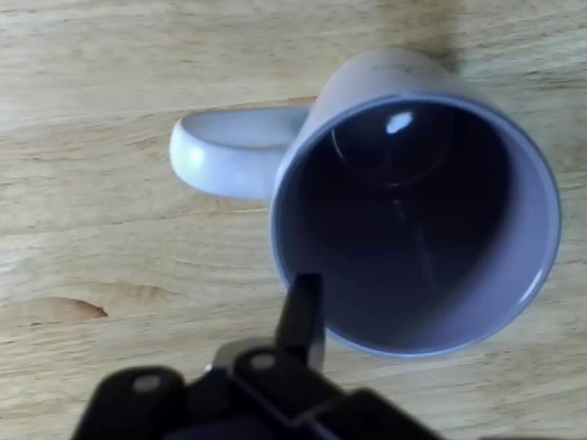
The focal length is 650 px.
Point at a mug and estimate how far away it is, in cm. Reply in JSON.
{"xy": [402, 178], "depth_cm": 31.0}
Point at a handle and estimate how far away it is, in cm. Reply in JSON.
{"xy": [228, 142], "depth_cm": 20.7}
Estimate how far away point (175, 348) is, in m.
0.351
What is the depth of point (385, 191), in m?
0.307
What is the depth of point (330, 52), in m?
0.293
